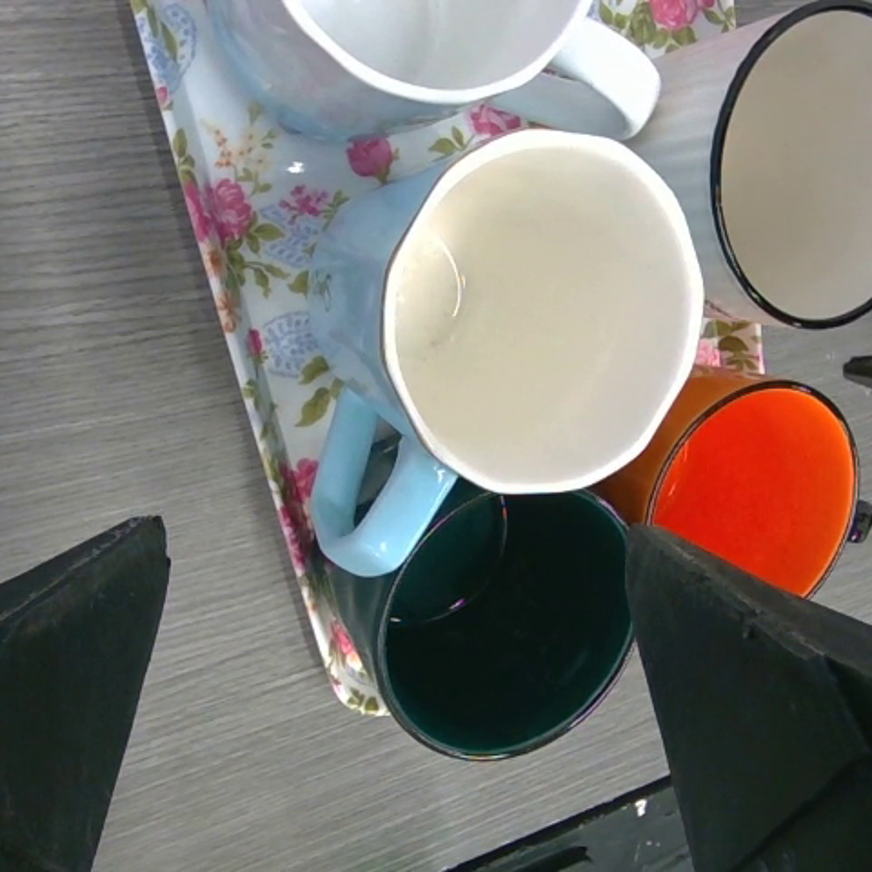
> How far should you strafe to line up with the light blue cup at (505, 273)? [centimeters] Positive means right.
+3.4
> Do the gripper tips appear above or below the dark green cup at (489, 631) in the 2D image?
above
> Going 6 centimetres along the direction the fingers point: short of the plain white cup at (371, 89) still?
yep
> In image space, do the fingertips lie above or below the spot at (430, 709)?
above
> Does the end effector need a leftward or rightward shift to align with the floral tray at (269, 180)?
left
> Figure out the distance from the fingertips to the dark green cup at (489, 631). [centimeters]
15.8
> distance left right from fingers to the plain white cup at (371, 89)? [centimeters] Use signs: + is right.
-0.5
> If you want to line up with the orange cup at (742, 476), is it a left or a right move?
right
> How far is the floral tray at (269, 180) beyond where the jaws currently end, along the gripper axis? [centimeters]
14.9
